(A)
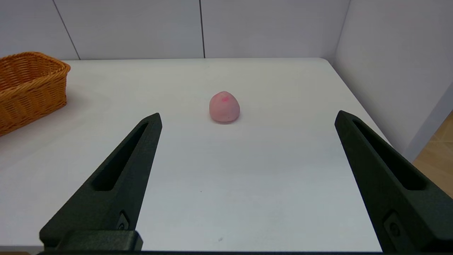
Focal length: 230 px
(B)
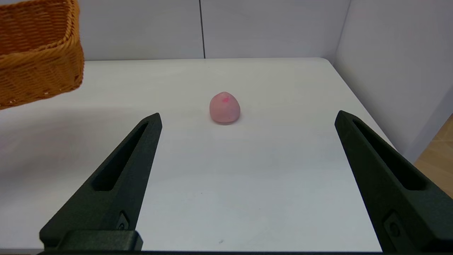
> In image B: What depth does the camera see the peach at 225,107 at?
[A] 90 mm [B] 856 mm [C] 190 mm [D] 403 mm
[D] 403 mm
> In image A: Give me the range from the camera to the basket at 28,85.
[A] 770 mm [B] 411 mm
[B] 411 mm
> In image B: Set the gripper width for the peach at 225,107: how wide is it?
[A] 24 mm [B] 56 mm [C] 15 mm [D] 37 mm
[B] 56 mm
